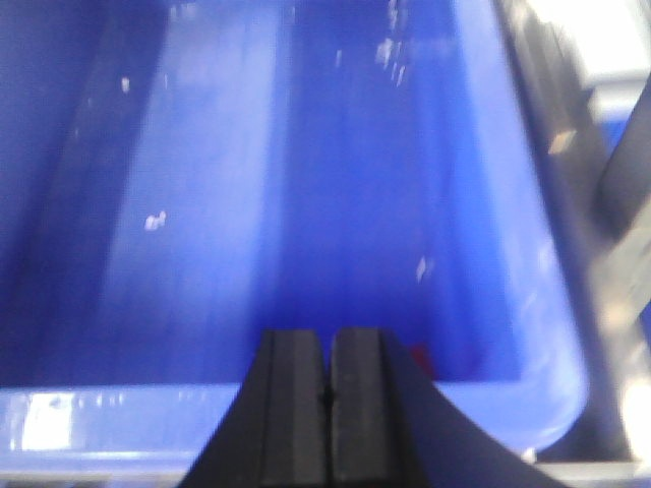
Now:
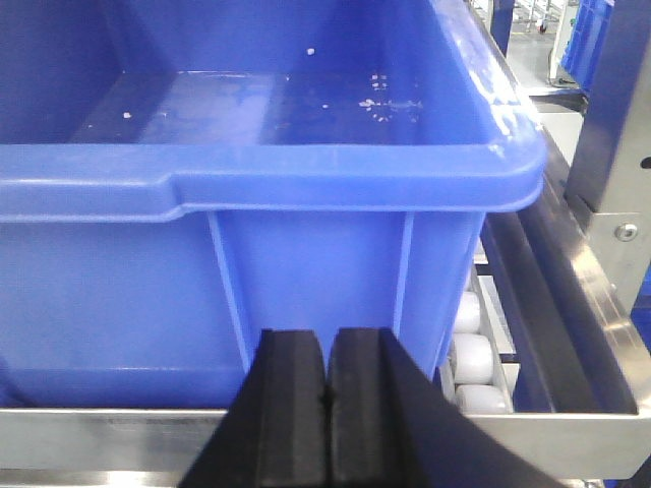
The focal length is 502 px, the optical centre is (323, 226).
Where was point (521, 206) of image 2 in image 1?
[561, 434]
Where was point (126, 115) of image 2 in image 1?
[124, 82]
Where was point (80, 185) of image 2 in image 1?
[139, 456]
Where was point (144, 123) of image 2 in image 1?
[146, 92]
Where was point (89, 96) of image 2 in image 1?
[80, 61]
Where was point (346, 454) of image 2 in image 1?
on the gripper
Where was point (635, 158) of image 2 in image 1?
out of view
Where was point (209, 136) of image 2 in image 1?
[217, 109]
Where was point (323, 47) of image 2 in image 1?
out of view
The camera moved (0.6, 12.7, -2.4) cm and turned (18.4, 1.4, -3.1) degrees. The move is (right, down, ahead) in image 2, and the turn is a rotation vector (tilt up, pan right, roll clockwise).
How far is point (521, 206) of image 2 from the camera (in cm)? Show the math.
Match in image 1: (561, 434)
Lens distortion: small
Without the rotation = (561, 434) rotated by (-18.4, -1.4, 3.1) degrees = (579, 673)
Parallax in y = 673 - 206 = 467 px
Pixels from centre = 673 - 226 = 447 px
Depth = (focal length * move down - pixels from centre * move ahead) / parallax = (502 * 12.7 - 447 * (-2.4)) / 467 = (6375.4 - (-1072.8)) / 467 = 7448.2 / 467 = 15.9 cm
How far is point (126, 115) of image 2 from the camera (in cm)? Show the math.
Match in image 1: (124, 82)
Lens distortion: small
Without the rotation = (124, 82) rotated by (-18.4, -1.4, 3.1) degrees = (122, 236)
Parallax in y = 236 - 115 = 121 px
Pixels from centre = 236 - 226 = 10 px
Depth = (focal length * move down - pixels from centre * move ahead) / parallax = (502 * 12.7 - 10 * (-2.4)) / 121 = (6375.4 - (-24)) / 121 = 6399.4 / 121 = 52.9 cm
